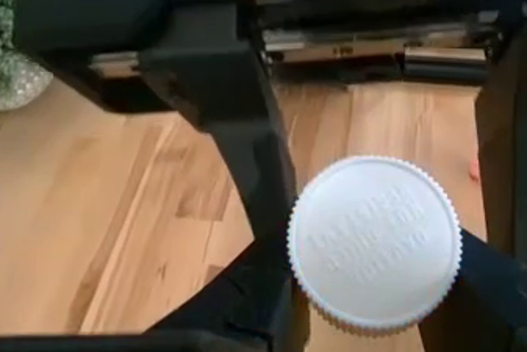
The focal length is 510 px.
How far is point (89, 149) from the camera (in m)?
0.494
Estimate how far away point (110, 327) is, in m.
0.390
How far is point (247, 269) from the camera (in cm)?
7.5
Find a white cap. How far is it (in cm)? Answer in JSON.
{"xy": [374, 226], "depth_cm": 7.9}
